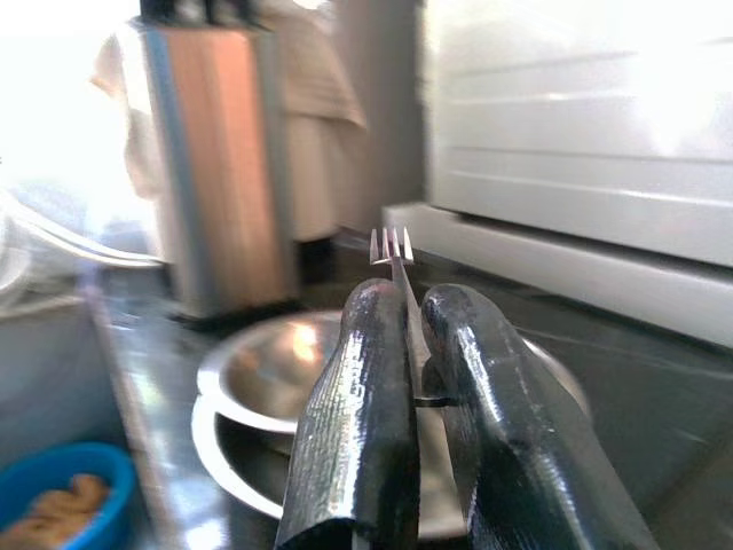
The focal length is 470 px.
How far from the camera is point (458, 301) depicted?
0.278ft

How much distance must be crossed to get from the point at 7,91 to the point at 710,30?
23.28 inches

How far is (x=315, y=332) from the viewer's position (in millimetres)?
277

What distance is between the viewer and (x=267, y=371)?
25.1 cm

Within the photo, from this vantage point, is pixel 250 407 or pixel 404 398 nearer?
pixel 404 398

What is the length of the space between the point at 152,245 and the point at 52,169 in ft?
0.426

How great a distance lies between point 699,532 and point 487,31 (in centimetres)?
44.0

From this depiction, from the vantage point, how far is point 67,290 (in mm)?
474

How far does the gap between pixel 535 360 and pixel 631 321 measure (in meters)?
0.334

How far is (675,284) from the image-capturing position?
362 mm

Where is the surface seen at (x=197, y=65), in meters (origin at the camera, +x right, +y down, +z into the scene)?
(-0.122, -0.147, 0.331)

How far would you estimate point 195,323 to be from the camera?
0.377 m

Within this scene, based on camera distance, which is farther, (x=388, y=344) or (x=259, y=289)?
(x=259, y=289)

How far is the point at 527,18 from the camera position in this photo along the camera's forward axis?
1.375 ft

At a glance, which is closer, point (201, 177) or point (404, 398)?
point (404, 398)

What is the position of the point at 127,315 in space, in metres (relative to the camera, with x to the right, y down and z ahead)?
(-0.211, 0.042, 0.404)

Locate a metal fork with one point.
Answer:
(392, 245)

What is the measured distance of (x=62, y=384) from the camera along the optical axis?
47.2 centimetres
